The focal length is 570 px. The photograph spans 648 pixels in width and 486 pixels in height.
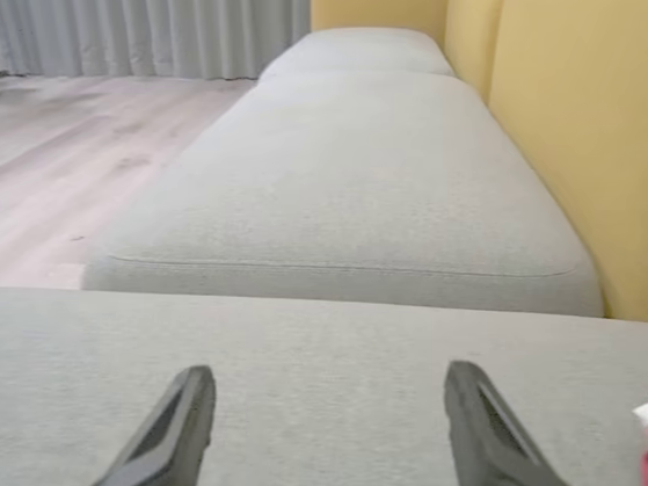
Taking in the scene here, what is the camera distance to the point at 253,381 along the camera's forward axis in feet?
1.04

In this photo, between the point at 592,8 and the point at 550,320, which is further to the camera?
the point at 592,8

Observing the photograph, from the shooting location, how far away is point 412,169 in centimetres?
73.5

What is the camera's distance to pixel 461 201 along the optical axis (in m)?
0.66

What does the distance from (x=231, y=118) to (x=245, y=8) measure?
2.69 metres

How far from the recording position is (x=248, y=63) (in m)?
3.62

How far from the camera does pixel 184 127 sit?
8.307 feet

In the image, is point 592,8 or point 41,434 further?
point 592,8

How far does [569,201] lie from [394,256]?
1.065 ft

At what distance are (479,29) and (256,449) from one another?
5.240 ft

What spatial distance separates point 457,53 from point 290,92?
998mm

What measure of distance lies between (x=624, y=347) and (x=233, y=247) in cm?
36.9

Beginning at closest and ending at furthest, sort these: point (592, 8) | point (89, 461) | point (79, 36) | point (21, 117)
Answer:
point (89, 461), point (592, 8), point (21, 117), point (79, 36)

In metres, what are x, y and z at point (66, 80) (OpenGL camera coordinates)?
(-1.565, 0.974, -3.643)

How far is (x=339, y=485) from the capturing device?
0.808 feet

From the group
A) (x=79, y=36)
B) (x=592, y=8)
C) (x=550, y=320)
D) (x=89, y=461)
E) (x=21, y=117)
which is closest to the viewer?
(x=89, y=461)

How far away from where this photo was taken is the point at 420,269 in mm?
565

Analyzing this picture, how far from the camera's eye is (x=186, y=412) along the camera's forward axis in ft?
0.31

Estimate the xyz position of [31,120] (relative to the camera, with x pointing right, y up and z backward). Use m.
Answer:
(-1.331, 0.553, -2.699)

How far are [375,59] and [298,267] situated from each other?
1274 mm

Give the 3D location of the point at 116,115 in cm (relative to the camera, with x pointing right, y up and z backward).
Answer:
(-95.5, 57.7, -274.3)

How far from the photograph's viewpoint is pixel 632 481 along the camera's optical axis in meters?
0.26

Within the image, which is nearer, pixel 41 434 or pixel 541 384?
pixel 41 434
